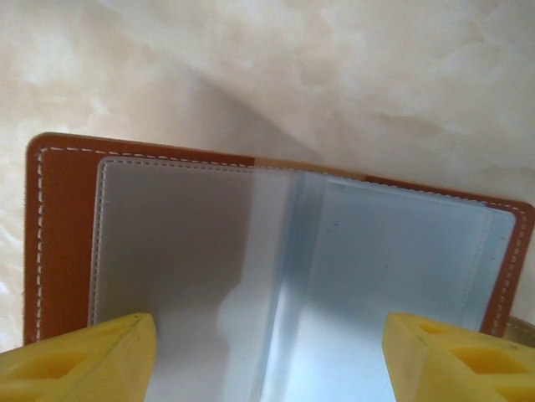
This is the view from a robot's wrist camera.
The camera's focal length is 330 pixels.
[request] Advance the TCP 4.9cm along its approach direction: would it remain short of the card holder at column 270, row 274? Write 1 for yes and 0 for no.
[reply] 0
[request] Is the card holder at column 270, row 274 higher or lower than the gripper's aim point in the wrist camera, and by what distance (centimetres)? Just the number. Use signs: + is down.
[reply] -0.2
